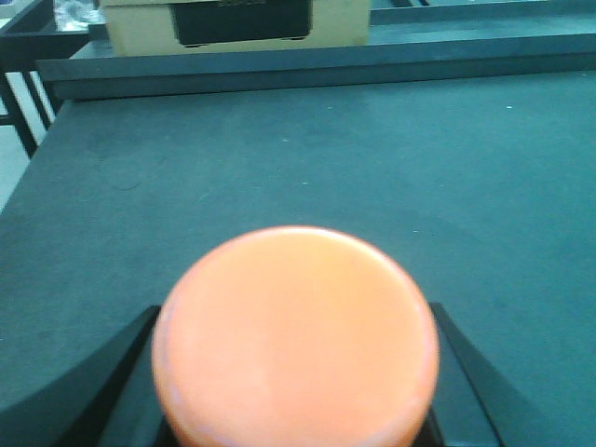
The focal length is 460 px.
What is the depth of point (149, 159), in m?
0.716
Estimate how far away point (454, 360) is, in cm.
9.4
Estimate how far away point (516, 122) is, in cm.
76.7
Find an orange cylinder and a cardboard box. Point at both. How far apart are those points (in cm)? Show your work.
Orange cylinder: pixel (294, 340), depth ≈ 8.5 cm
Cardboard box: pixel (143, 27), depth ≈ 79.7 cm
Gap across the image ≈ 41.3 cm
Depth gap = 79.7 − 8.5 = 71.2 cm
Straight-line distance = √(gap across the image² + depth gap²) = √(41.3² + 71.2²) = 82.3 cm
